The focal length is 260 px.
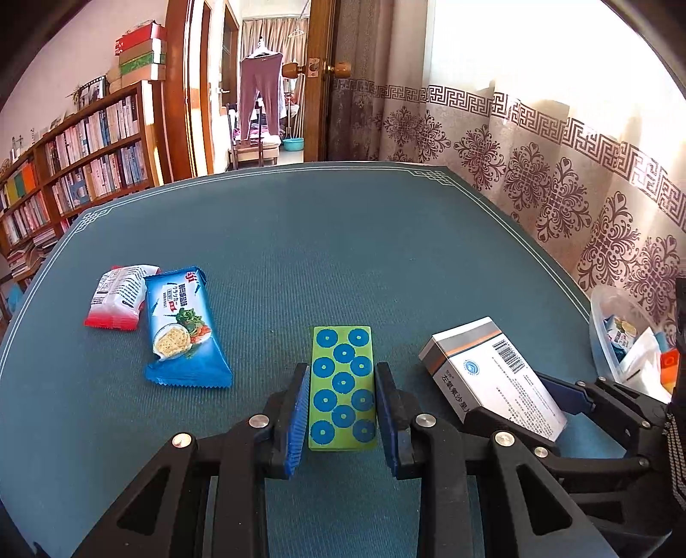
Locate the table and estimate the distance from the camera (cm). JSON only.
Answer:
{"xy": [343, 240], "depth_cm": 25.9}

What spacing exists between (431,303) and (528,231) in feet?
1.072

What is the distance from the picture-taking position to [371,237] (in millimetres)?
269

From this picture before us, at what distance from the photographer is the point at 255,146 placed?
2.609m

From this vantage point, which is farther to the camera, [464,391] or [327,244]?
[327,244]

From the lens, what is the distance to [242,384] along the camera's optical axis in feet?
0.485

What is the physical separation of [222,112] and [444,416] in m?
3.143

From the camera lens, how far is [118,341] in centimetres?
15.2

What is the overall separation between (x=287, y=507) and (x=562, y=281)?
367 millimetres

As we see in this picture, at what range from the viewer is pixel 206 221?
273 millimetres

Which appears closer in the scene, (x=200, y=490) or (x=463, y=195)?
(x=200, y=490)

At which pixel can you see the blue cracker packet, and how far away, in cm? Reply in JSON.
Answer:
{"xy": [182, 328], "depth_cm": 14.6}

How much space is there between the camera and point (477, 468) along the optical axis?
0.207 ft

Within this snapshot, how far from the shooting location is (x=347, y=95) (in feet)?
2.377

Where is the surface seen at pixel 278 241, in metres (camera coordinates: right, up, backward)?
(-0.066, 0.061, -0.252)

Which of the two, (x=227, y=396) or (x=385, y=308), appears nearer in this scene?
(x=227, y=396)

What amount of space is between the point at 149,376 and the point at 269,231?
18.8 centimetres

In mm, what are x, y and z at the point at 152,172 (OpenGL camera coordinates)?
(-892, 602, -872)

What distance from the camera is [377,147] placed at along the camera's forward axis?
83.4 centimetres
